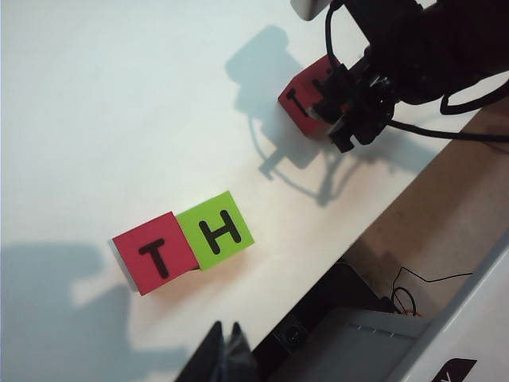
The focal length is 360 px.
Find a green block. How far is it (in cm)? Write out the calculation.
Pixel: (215, 228)
Edge pixels: (202, 203), (228, 256)
Size in pixels = √((228 - 202)² + (256 - 203)²) = 59 px
Physical size ≈ 5.0 cm
Distance from the camera = focal length · physical size / size in pixels = 360 · 5.0 / 59 = 30.5 cm
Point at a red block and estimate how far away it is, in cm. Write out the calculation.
Pixel: (154, 250)
Edge pixels: (127, 267), (184, 238)
Size in pixels = √((184 - 127)² + (267 - 238)²) = 64 px
Physical size ≈ 4.9 cm
Distance from the camera = focal length · physical size / size in pixels = 360 · 4.9 / 64 = 27.6 cm
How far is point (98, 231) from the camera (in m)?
0.331
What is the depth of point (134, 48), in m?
0.367
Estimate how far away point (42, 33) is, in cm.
34.9
